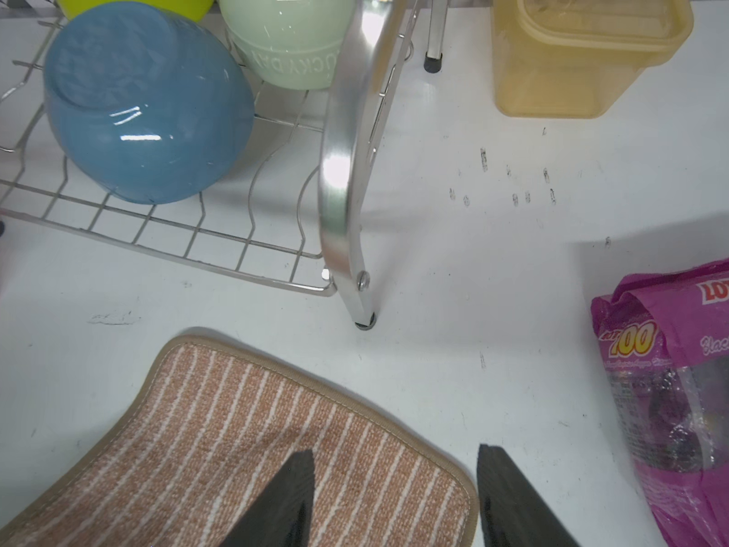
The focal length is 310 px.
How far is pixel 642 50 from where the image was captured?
7.66 inches

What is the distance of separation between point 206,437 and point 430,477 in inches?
6.04

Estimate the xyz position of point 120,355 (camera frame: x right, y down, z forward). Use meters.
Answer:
(-0.179, 0.056, 0.224)

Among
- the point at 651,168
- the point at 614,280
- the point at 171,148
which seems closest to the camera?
the point at 171,148

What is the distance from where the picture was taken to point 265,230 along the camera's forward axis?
247 mm

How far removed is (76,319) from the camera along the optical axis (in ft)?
0.762

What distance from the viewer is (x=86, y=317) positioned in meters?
0.233

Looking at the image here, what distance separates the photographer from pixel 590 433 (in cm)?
20.2

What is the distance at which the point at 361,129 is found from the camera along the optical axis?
9.5 cm

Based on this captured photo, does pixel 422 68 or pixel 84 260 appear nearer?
pixel 84 260

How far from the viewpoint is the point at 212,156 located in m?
0.184

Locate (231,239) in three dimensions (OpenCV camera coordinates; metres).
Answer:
(-0.105, -0.024, 0.245)

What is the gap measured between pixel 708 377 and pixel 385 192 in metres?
0.223

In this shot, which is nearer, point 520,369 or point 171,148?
point 171,148

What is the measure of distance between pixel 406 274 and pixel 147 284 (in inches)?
7.92

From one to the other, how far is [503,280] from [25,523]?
0.358 m

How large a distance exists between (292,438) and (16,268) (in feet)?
0.830

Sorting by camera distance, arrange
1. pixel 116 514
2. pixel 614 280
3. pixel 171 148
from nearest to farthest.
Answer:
pixel 171 148
pixel 116 514
pixel 614 280

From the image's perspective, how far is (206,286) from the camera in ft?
0.775

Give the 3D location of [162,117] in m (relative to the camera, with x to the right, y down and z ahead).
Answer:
(-0.108, -0.077, 0.167)

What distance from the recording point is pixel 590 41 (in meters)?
0.194

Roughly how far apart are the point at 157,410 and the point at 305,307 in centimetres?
12.2

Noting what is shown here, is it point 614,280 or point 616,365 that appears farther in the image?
point 614,280
